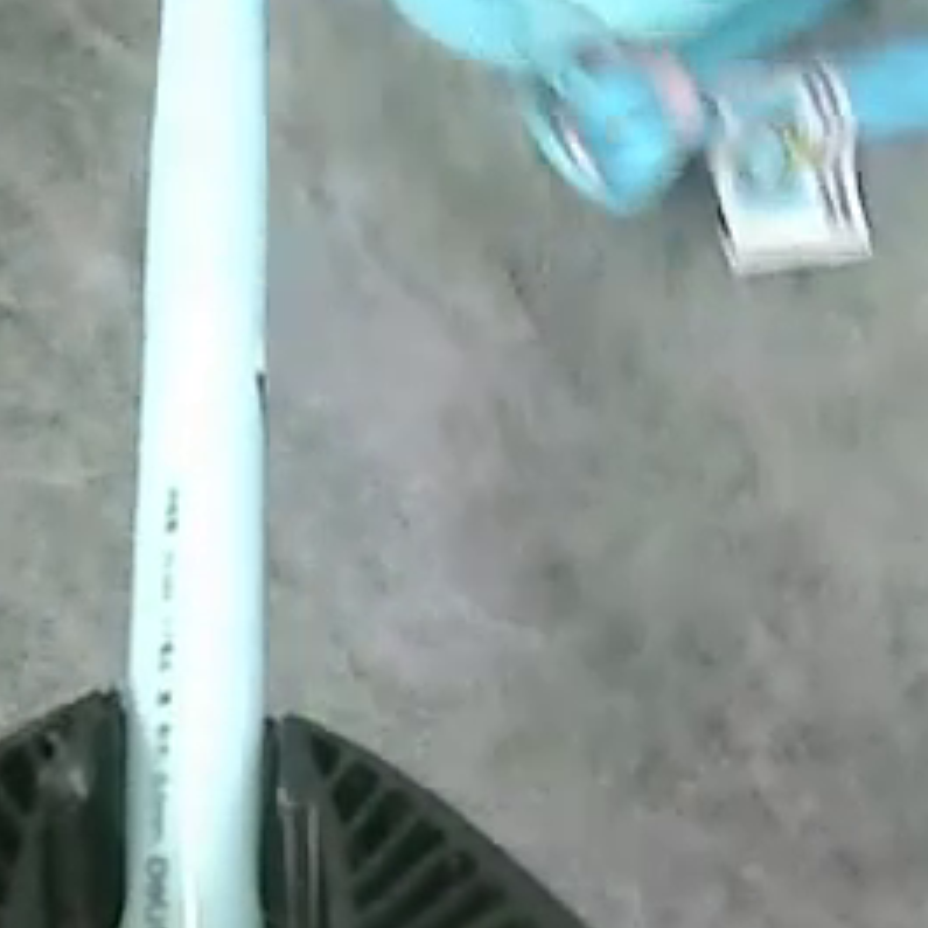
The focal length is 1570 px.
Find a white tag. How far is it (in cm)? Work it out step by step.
Location: (786, 176)
Edge pixels: (770, 70), (800, 267)
Apparent span = √((800 − 770)² + (267 − 70)²) = 199 px
Real span ≈ 3.2 cm
Depth = focal length × real span ÷ apparent span = 1570 × 3.2 ÷ 199 = 25.2 cm
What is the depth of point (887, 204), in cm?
25.8
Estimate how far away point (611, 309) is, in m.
0.254
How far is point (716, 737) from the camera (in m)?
0.267
